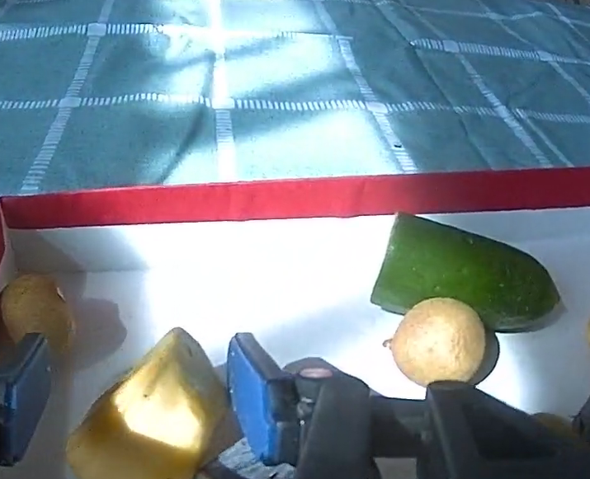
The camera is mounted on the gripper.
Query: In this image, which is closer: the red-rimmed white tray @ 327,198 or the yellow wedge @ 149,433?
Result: It looks like the yellow wedge is nearer.
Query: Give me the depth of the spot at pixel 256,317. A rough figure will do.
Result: The spot at pixel 256,317 sits about 8 inches away.
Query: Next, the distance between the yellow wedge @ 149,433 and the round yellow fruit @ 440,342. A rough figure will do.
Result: I'd say 4 inches.
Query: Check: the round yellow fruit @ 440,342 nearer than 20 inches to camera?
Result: Yes.
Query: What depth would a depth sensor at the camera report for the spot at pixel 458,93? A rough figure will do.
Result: 15 inches or so.
